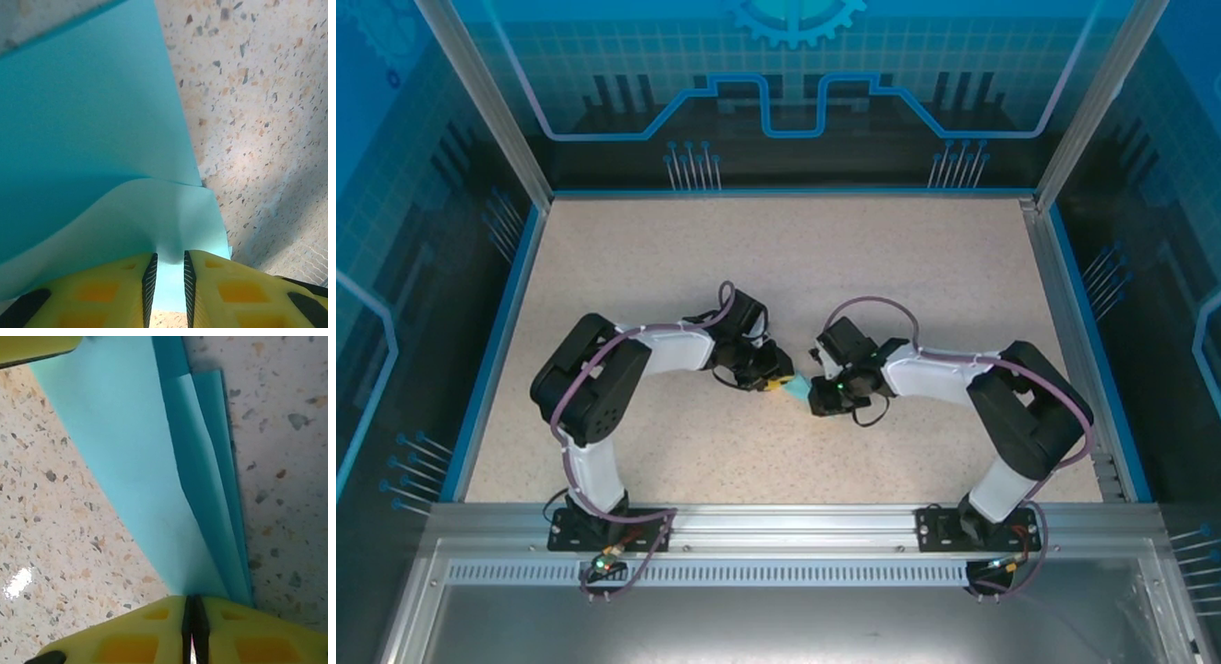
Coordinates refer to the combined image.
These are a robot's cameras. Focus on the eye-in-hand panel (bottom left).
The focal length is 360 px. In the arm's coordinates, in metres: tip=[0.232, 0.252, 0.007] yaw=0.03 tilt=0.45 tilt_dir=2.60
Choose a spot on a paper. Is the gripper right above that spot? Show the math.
Paper: at (133, 457)
Going straight down, the gripper lands at: (199, 609)
Gap right in the image ≈ -0.016 m
Gap up in the image ≈ 0.040 m
Image right, in the arm's axes = (cos(yaw), sin(yaw)) = (cos(0.03), sin(0.03)) = (1.000, 0.030)
Image up, in the arm's axes = (-sin(yaw), cos(yaw)) = (-0.030, 1.000)
Move = gap right × image right + gap up × image up = -0.016 × (1.000, 0.030) + 0.040 × (-0.030, 1.000) = (-0.017, 0.040) m
Goal = tip + move = (0.232, 0.252) + (-0.017, 0.040) = (0.215, 0.292) m
Distance to move = √((-0.017)² + 0.040²) = 0.043 m
Lined up (within 0.02 m)? 0.043 ≥ 0.02, so no
